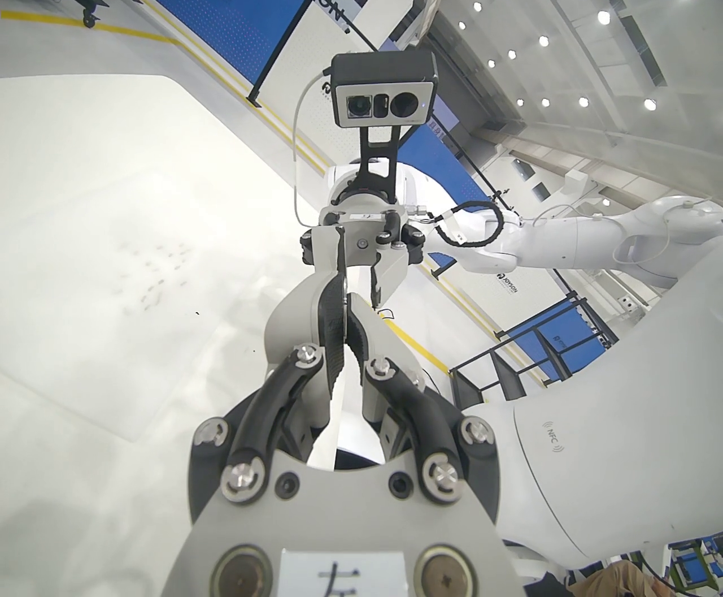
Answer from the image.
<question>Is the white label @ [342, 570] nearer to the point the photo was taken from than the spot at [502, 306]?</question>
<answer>Yes</answer>
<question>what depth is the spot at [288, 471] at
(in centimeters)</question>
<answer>6.1 centimeters</answer>
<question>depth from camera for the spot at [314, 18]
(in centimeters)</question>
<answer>240.5 centimeters</answer>
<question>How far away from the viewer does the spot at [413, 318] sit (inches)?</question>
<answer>104.9 inches</answer>
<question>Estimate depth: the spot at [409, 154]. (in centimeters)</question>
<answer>300.9 centimeters</answer>
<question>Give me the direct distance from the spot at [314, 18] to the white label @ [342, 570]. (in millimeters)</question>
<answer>3626 millimeters</answer>
